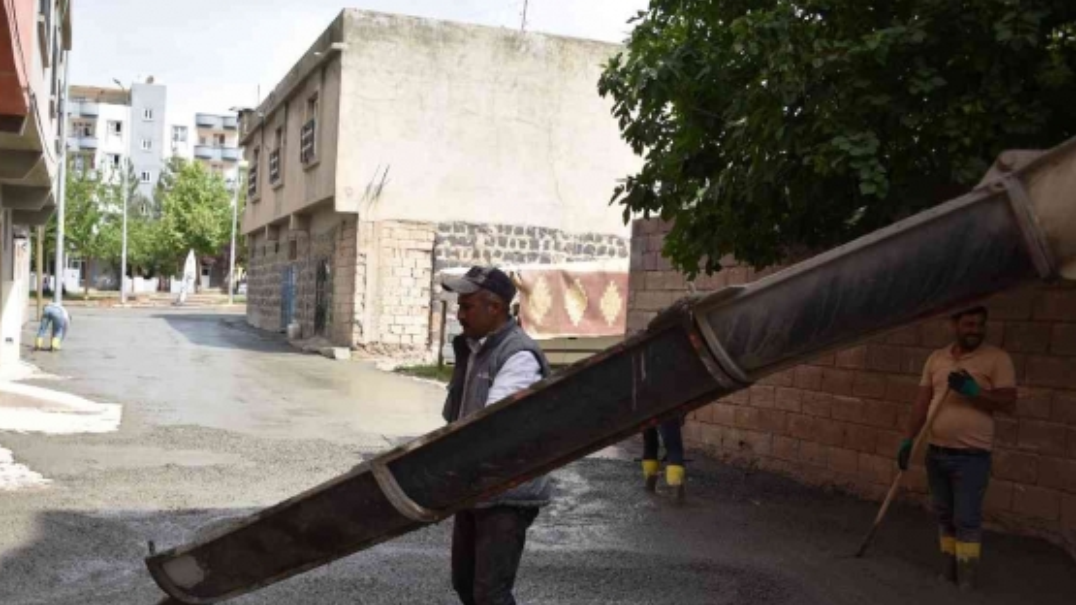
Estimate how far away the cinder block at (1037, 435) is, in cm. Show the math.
Edge pixels: (1009, 433), (1072, 438)
True size: about 41.0 cm
Size in the image = sqrt((1072 - 1009)^2 + (438 - 433)^2) = 63 px
Focal length: about 1140 px
Depth = focal length * true size / size in the image = 1140 * 41.0 / 63 = 741.9 cm
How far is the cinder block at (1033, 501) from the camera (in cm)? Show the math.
Edge pixels: (1007, 498), (1060, 506)
True size: about 34.6 cm
Size in the image = sqrt((1060 - 1007)^2 + (506 - 498)^2) = 54 px
Depth = focal length * true size / size in the image = 1140 * 34.6 / 54 = 730.4 cm
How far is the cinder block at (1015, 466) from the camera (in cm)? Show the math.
Edge pixels: (993, 463), (1039, 468)
True size: about 31.0 cm
Size in the image = sqrt((1039 - 993)^2 + (468 - 463)^2) = 46 px
Depth = focal length * true size / size in the image = 1140 * 31.0 / 46 = 768.3 cm
